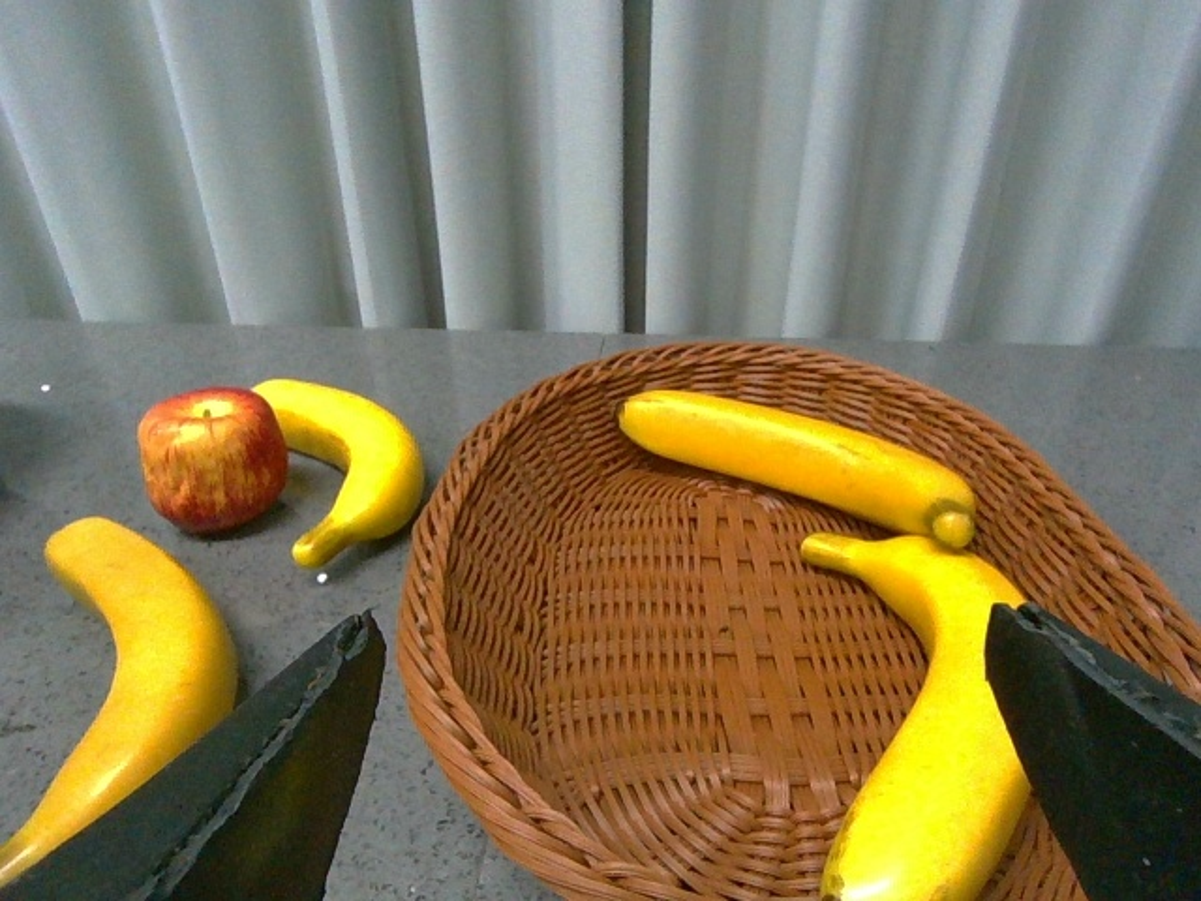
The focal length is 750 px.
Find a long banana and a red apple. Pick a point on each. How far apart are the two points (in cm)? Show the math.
Long banana: pixel (852, 470), depth: about 34.3 cm
Red apple: pixel (211, 442), depth: about 35.6 cm
Difference in the image plane: about 30.3 cm
Depth difference = 35.6 - 34.3 = 1.3 cm
Distance = sqrt(difference in the image plane^2 + depth difference^2) = sqrt(30.3^2 + 1.3^2) = 30.3 cm
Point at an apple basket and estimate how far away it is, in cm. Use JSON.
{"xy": [657, 702], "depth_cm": 27.3}
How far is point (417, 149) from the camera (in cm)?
59.5
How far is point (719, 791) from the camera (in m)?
0.243
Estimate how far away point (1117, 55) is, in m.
0.523
